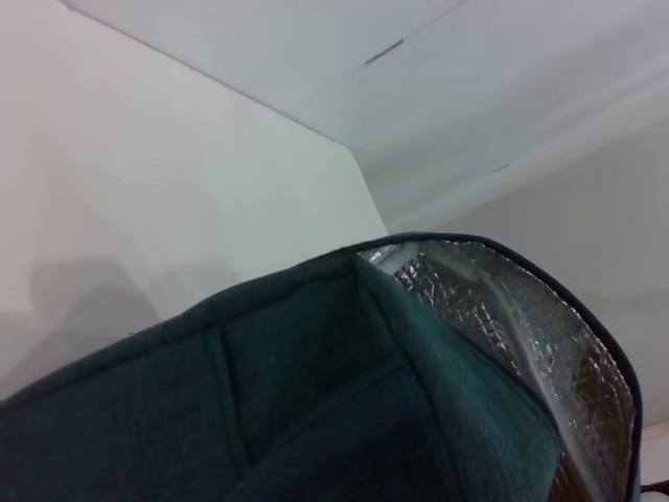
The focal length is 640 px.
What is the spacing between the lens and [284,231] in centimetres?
56.0

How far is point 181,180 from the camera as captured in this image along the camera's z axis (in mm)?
441

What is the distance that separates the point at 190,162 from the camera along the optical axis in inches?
18.26

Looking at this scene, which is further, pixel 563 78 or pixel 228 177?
pixel 563 78

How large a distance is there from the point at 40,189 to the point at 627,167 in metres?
1.280

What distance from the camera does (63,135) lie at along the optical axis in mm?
351

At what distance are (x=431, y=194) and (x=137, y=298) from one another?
965mm

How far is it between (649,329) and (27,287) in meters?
1.360

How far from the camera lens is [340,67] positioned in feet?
2.047

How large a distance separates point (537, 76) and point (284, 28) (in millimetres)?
443

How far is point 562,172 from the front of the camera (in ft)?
4.524

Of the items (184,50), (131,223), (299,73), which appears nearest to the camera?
(131,223)

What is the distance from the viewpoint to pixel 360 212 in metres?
0.791

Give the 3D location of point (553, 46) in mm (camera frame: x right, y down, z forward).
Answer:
(267, -246, 762)

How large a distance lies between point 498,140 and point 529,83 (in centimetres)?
21.2

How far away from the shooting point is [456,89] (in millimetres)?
782

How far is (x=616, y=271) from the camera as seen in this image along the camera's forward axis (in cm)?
136.9

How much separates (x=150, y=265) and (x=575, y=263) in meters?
1.208

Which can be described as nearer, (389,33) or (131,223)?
(131,223)

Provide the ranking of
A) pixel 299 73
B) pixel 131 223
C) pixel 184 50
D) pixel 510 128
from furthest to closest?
pixel 510 128 > pixel 299 73 > pixel 184 50 > pixel 131 223

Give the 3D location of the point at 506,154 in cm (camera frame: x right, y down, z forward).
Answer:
(32.5, -18.2, 116.7)

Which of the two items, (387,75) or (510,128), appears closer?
(387,75)

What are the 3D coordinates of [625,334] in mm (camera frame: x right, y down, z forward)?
(637, 172, 1377)
